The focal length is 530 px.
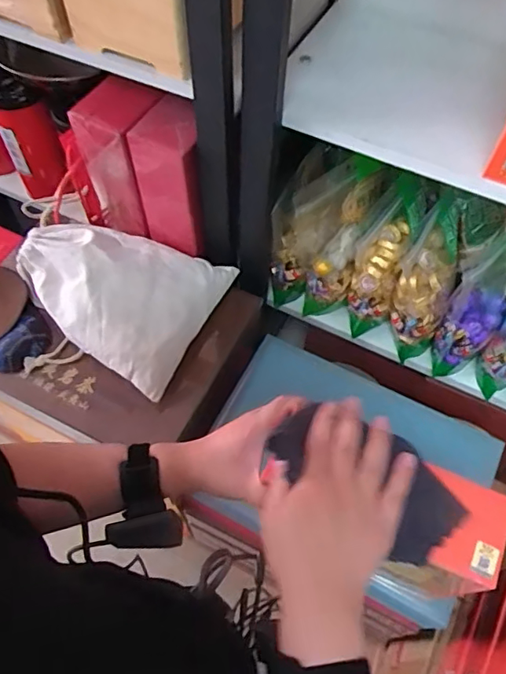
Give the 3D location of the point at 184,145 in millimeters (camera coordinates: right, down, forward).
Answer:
(-82, -227, 633)

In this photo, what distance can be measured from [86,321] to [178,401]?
0.154 m

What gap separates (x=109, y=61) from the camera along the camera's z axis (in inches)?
23.50

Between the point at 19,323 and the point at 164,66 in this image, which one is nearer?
the point at 164,66

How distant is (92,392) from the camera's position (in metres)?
0.690

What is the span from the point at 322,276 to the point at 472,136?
0.261 m

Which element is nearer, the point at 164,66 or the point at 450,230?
the point at 164,66

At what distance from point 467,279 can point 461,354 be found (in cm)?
16.1

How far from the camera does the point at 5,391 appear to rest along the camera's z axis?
694 mm

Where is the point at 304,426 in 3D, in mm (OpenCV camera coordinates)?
(47, 81, 481)

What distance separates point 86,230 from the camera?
705 millimetres

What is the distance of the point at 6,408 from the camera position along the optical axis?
69.1cm

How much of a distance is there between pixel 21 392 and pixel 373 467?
473 mm

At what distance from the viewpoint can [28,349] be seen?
699 mm

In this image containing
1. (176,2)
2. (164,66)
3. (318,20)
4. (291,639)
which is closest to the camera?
(291,639)

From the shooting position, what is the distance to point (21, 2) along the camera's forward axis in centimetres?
58.9

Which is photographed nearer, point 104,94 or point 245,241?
point 104,94

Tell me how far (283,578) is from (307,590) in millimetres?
22

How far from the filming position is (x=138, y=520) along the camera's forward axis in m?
0.504

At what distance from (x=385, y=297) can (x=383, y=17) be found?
0.345 meters

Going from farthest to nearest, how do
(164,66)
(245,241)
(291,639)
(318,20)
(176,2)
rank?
(245,241) → (318,20) → (164,66) → (176,2) → (291,639)

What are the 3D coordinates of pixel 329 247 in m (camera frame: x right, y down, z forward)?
(0.107, -0.125, 0.742)

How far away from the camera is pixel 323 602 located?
1.278 ft
